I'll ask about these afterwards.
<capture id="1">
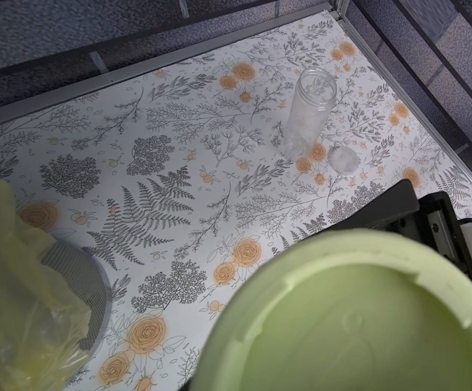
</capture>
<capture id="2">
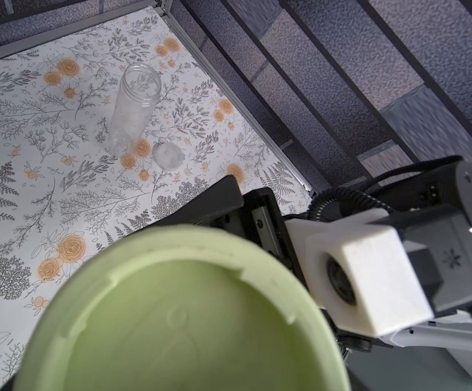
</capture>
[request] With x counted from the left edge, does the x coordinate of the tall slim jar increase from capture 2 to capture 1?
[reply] yes
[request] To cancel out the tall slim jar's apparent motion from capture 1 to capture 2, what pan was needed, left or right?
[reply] left
